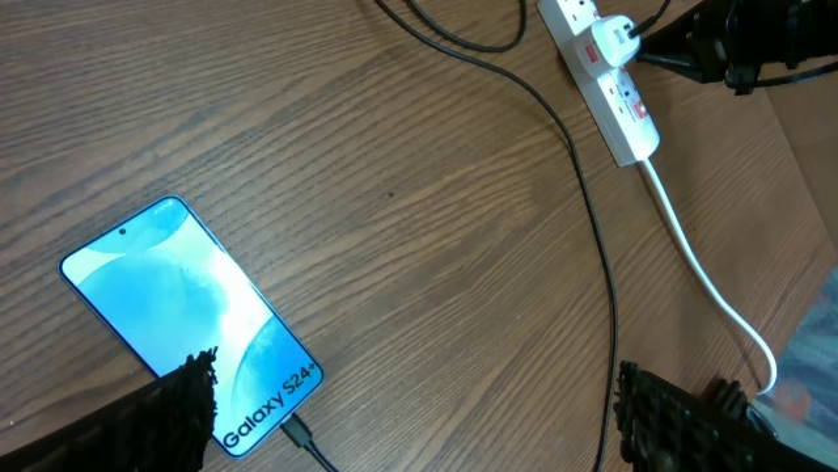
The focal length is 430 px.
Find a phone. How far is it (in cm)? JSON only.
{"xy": [155, 275], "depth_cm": 25.4}
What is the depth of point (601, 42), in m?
0.41
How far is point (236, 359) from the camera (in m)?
0.27
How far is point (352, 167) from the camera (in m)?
0.33
